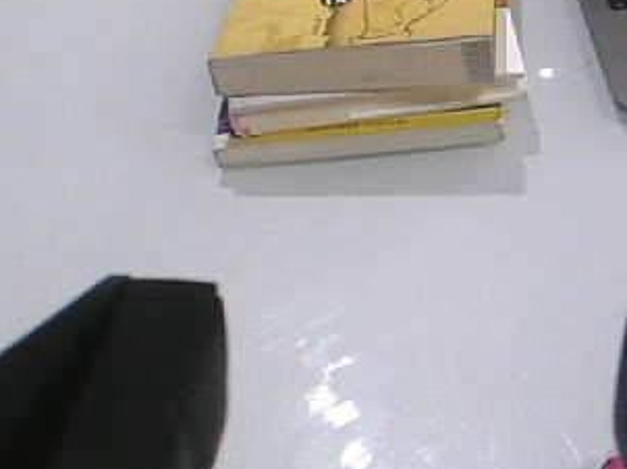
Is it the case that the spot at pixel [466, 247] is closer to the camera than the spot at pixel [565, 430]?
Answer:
No.
